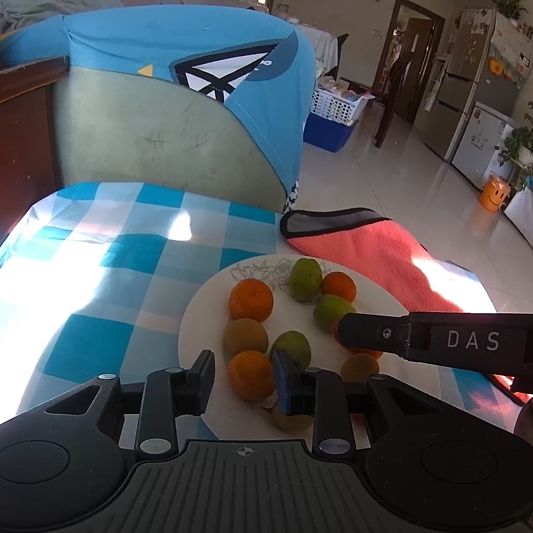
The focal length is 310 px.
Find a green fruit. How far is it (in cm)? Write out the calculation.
Pixel: (306, 278)
Endpoints: (300, 301), (310, 258)
Size in the image = √((310 − 300)² + (301 − 258)²) = 44 px
Real size ≈ 3.7 cm
Distance from the camera = focal length × real size ÷ size in the image = 310 × 3.7 ÷ 44 = 26.1 cm
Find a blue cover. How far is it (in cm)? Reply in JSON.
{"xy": [249, 60], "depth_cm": 25.1}
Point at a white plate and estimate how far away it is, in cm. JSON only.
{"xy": [233, 419], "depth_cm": 16.5}
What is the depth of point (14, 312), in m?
0.201
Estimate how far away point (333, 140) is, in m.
1.534
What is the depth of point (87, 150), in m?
0.326
